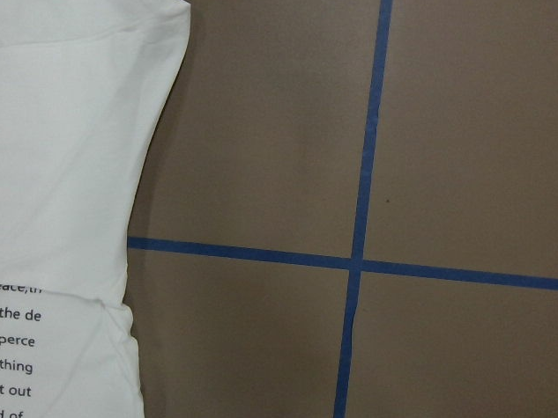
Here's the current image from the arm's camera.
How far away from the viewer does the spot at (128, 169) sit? 33.7 centimetres
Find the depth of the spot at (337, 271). 34.7 centimetres
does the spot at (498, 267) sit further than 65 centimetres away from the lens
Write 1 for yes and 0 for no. 0
